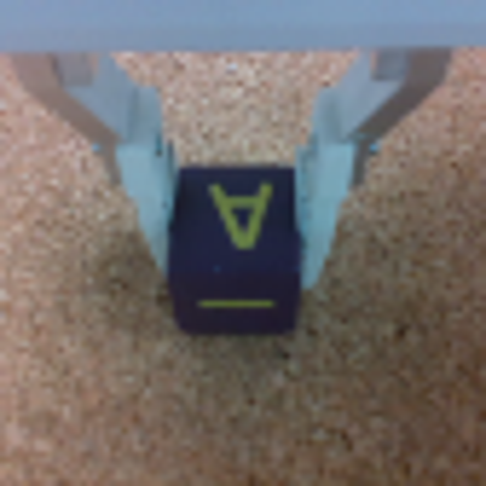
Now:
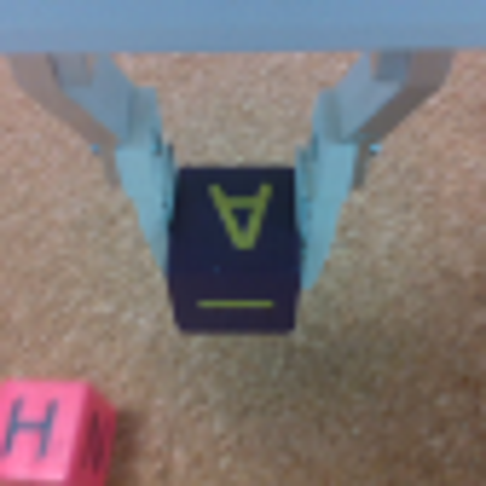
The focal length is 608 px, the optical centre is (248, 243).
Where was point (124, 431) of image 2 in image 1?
out of view
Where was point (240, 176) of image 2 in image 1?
moved
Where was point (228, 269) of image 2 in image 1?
moved
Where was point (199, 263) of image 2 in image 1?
moved
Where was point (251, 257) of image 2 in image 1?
moved
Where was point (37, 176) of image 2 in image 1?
out of view
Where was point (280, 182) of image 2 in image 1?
moved
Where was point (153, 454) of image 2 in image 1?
out of view
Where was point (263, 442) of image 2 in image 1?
out of view
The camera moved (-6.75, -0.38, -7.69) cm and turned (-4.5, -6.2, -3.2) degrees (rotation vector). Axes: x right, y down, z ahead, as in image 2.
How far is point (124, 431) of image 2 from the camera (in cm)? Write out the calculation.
Same point in image 1: out of view, so can't triangulate
Estimated depth ~ 24.3 cm
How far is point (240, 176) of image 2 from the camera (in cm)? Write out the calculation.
Same point in image 1: it moved, so can't triangulate
Estimated depth ~ 16.7 cm
